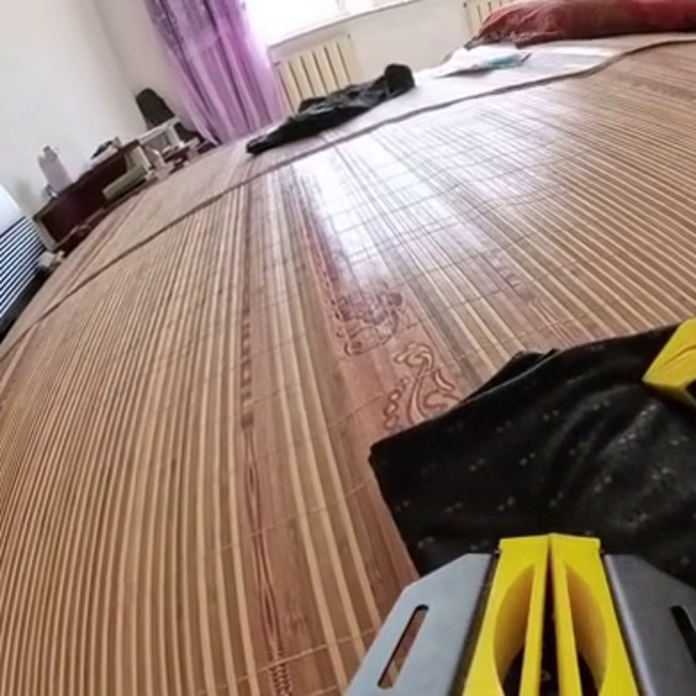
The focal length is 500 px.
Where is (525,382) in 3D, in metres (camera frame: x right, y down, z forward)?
(0.091, 0.016, 0.254)

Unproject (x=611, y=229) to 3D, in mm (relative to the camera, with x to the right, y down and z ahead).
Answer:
(220, -120, 418)

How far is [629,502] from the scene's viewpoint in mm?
181

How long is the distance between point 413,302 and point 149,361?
0.324 m

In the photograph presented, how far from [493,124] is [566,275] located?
544 mm

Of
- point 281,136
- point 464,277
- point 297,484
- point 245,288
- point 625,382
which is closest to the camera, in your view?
point 625,382

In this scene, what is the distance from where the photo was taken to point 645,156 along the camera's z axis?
0.540m

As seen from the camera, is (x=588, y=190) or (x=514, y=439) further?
(x=588, y=190)

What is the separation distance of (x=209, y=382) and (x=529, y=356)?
0.988 feet

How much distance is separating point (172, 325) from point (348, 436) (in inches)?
15.26

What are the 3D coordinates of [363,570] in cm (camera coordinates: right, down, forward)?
(0.3, 10.9, 24.1)

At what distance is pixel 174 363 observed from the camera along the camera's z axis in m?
0.551

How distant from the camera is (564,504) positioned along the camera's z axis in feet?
0.654

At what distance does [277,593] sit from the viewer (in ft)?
0.839

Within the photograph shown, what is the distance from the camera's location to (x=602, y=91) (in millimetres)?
856

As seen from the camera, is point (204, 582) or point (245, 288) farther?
point (245, 288)

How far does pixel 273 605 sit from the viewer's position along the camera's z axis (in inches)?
9.86

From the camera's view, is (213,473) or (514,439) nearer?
(514,439)

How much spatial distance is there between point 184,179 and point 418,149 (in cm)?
114.4

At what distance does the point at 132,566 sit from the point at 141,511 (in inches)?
2.01

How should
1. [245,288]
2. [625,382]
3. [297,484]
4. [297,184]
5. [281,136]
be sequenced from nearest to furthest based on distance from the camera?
1. [625,382]
2. [297,484]
3. [245,288]
4. [297,184]
5. [281,136]

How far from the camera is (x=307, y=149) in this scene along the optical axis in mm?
1129

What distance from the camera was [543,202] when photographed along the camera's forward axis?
50.4 centimetres
